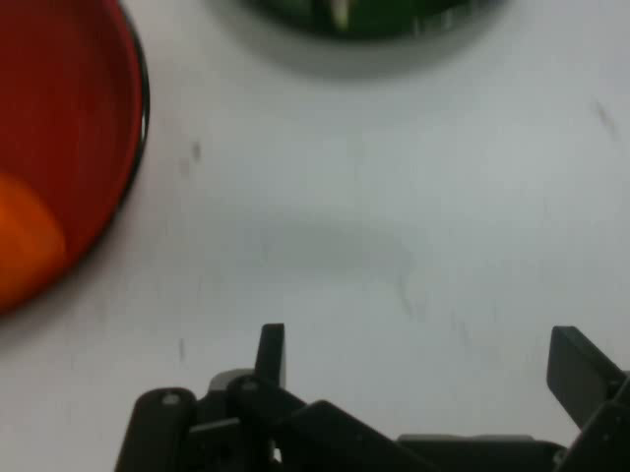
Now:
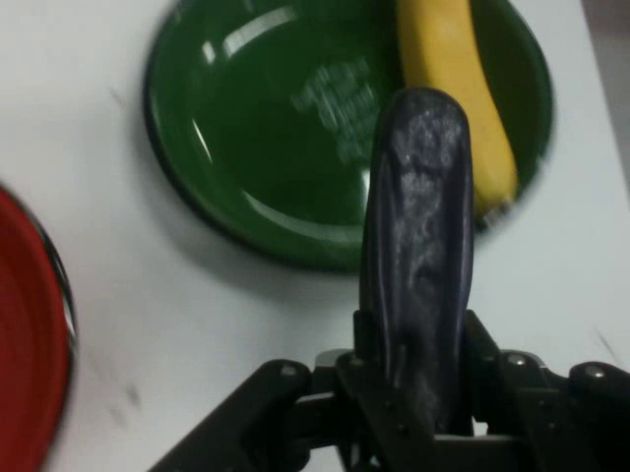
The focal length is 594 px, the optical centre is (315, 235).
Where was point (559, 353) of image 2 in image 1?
[556, 132]
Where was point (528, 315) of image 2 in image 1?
[531, 101]
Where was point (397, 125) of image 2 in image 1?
out of view
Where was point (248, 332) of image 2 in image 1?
[284, 112]
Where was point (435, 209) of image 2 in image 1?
out of view
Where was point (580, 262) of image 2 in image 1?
[585, 57]
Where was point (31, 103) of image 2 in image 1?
out of view
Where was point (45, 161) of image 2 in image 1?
out of view
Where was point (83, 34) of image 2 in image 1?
out of view
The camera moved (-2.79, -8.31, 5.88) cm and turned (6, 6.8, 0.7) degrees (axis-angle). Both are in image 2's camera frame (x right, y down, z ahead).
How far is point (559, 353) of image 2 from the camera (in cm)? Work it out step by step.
Same point in image 1: (556, 132)
Lens distortion: small
Corrected for the turn = (556, 132) rotated by (-6, -6.8, -0.7) degrees = (474, 196)
Disparity in y = 196 - 353 = -157 px
Pixels from centre = 196 - 235 = -39 px
Depth = (focal length * move down - pixels from centre * move ahead) / disparity = (594 * (-8.31) - (-39) * 5.88) / (-157) = (-4936.14 - (-229.32)) / (-157) = -4706.82 / (-157) = 30.0 cm
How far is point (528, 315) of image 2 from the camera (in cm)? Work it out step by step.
Same point in image 1: (531, 101)
Lens distortion: small
Corrected for the turn = (531, 101) rotated by (-6, -6.8, -0.7) degrees = (450, 167)
Disparity in y = 167 - 315 = -148 px
Pixels from centre = 167 - 235 = -68 px
Depth = (focal length * move down - pixels from centre * move ahead) / disparity = (594 * (-8.31) - (-68) * 5.88) / (-148) = (-4936.14 - (-399.84)) / (-148) = -4536.3 / (-148) = 30.7 cm
